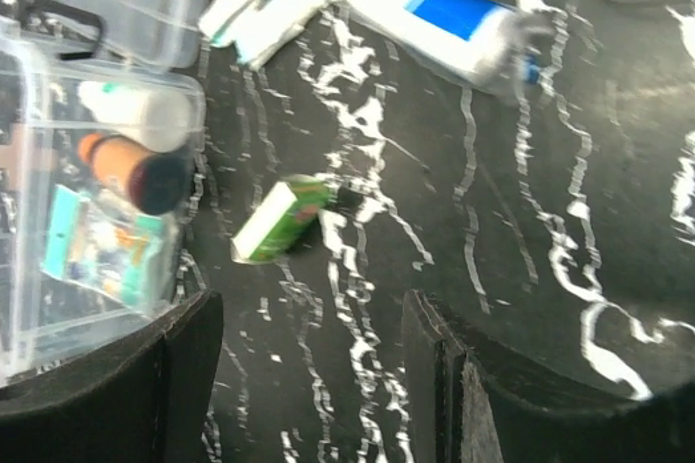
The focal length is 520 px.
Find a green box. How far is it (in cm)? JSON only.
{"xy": [290, 208], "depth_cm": 29.5}
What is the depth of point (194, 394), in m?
0.116
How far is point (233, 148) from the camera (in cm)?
36.4
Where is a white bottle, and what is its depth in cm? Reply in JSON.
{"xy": [154, 116], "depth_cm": 35.6}
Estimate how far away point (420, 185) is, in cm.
27.8
